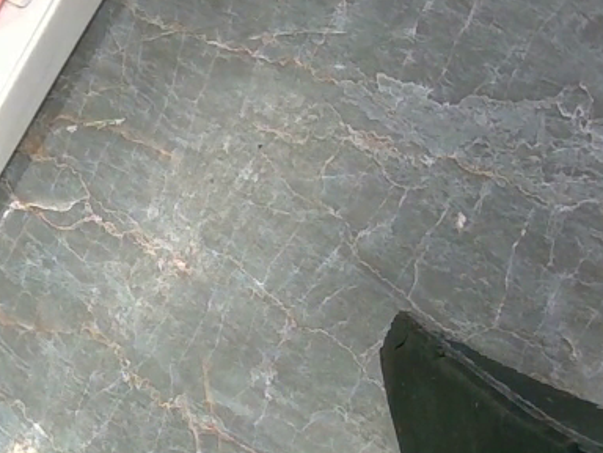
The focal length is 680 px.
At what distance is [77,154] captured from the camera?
0.285 meters

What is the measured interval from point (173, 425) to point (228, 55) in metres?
0.152

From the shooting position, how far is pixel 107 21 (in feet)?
0.921

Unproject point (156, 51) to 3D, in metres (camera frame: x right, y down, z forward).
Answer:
(-0.060, -0.072, 0.276)

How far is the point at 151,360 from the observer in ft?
0.912

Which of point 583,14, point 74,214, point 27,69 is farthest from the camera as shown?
point 74,214

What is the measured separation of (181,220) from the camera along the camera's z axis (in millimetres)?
274

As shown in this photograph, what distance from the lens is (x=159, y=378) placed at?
277mm

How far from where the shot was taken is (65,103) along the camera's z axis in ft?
0.938

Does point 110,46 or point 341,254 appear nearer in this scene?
point 341,254

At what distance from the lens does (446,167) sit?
0.824ft

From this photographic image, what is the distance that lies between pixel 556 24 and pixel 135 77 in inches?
6.16

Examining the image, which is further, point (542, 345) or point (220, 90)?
point (220, 90)

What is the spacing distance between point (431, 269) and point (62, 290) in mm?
155

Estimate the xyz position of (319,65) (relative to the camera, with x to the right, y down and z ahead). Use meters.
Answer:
(0.006, -0.060, 0.261)

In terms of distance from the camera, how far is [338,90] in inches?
10.21

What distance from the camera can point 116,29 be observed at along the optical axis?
0.918 feet

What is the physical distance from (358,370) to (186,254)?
0.082m

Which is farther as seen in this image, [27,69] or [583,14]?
[27,69]

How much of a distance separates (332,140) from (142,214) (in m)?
0.084

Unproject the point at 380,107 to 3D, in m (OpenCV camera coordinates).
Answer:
(0.027, -0.043, 0.256)

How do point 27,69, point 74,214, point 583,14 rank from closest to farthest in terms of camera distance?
1. point 583,14
2. point 27,69
3. point 74,214

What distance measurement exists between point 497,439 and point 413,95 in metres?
0.173
